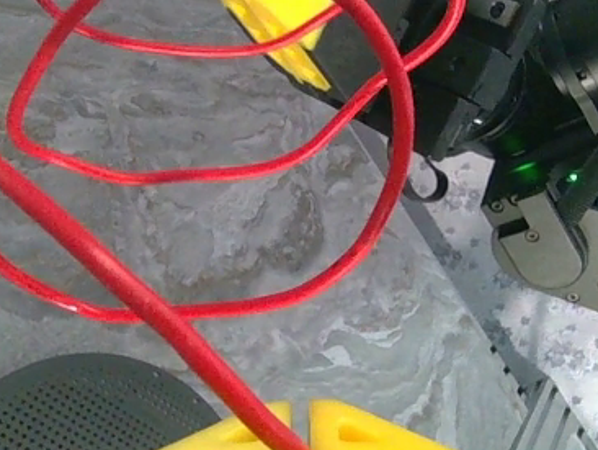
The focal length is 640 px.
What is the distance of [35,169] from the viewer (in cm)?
45.6

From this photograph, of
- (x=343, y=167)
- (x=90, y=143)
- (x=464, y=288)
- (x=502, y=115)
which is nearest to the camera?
(x=502, y=115)

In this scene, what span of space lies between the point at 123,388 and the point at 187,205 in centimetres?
21.0

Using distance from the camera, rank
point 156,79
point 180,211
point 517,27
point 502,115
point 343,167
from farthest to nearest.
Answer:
1. point 343,167
2. point 156,79
3. point 180,211
4. point 502,115
5. point 517,27

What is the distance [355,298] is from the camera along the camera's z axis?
0.635 metres

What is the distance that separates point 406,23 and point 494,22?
0.029 m

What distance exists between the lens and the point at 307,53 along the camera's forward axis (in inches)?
7.97

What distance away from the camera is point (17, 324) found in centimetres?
40.2

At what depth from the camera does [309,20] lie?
19.2 cm

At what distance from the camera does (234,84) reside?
2.144 ft

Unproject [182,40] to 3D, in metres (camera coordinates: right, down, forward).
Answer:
(-0.116, -0.184, 0.627)

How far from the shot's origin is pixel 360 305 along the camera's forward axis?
2.081 ft

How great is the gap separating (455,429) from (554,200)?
0.418 m

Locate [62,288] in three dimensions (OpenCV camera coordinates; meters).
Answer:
(-0.160, 0.043, 0.433)

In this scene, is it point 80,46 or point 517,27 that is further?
point 80,46

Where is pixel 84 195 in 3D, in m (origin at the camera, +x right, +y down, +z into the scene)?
(-0.161, -0.022, 0.475)

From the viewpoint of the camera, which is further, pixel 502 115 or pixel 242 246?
pixel 242 246

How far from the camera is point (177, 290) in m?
0.496

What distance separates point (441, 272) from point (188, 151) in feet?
1.161

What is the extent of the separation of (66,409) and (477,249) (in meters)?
0.600

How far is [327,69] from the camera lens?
0.208 meters

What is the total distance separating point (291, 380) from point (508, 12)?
0.385m

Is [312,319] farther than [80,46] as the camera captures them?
Yes
